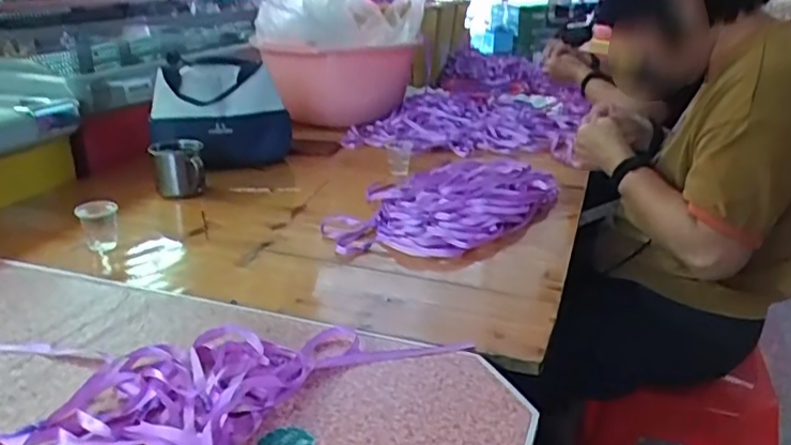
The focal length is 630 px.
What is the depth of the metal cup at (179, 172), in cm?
109.8
